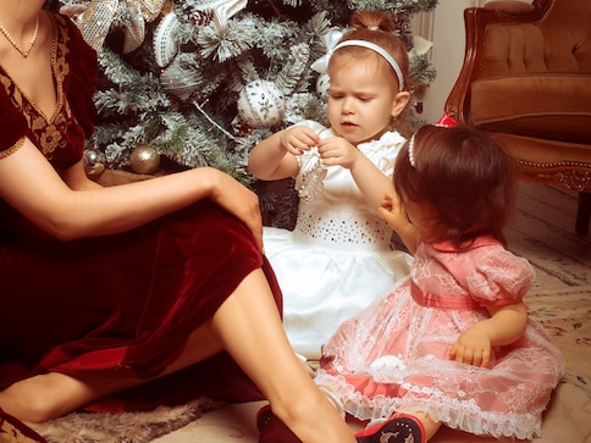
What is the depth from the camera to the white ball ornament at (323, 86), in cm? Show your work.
Opposite edges: (322, 74), (322, 99)
Physical size parallel to the image plane ~ 7.3 cm
Size in pixels = 99 - 74 = 25 px
Focal length ~ 1020 px
Depth = focal length * physical size / size in pixels = 1020 * 7.3 / 25 = 297.8 cm
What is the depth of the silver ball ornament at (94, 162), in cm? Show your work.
Opposite edges: (94, 150), (94, 179)
Physical size parallel to the image plane ~ 8.6 cm
Size in pixels = 179 - 150 = 29 px
Depth = focal length * physical size / size in pixels = 1020 * 8.6 / 29 = 302.5 cm
